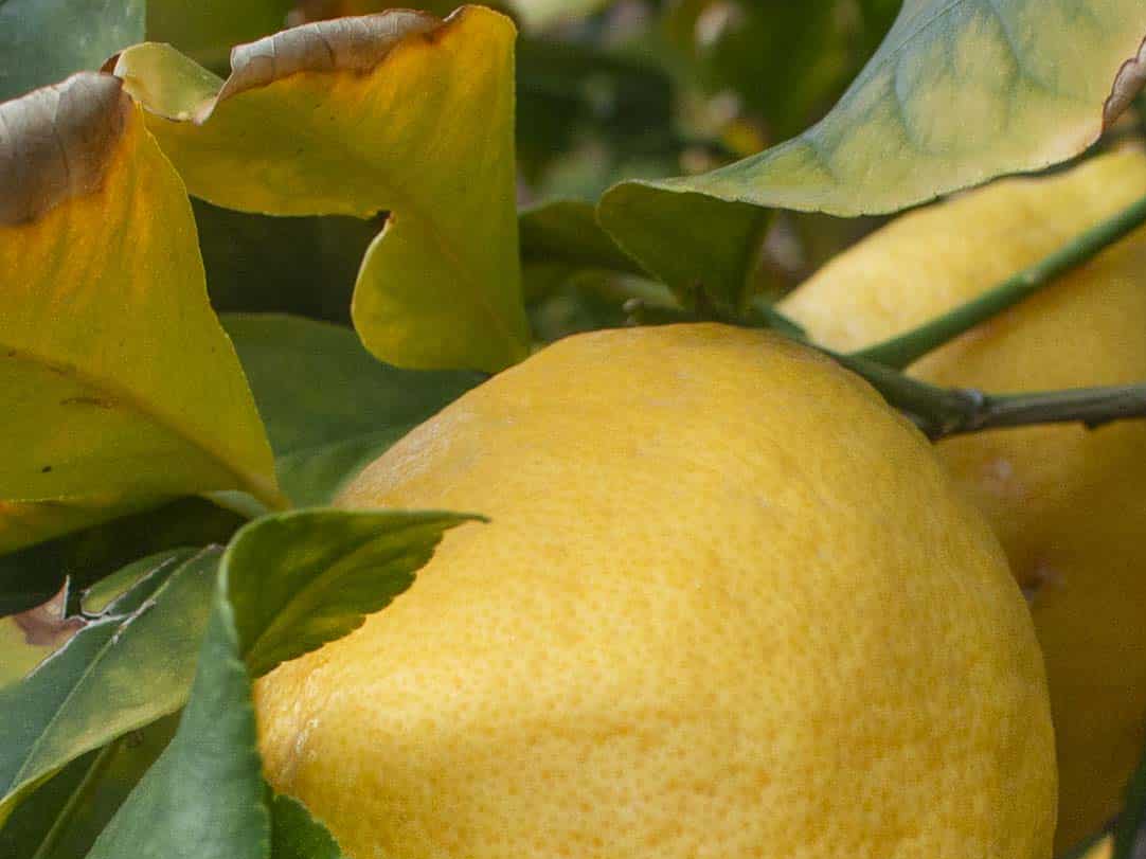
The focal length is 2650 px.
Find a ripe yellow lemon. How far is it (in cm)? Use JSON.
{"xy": [686, 803], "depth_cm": 23.0}
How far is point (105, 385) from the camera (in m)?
0.252
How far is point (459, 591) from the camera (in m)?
0.237
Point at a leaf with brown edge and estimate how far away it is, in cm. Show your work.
Position in the image: (369, 163)
Edges: (139, 45), (526, 327)
Apparent size = √((526 − 139)² + (327 − 45)²) = 479 px
Physical size ≈ 4.7 cm
Depth = focal length × physical size / apparent size = 2650 × 4.7 / 479 = 26.0 cm
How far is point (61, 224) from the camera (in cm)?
23.7
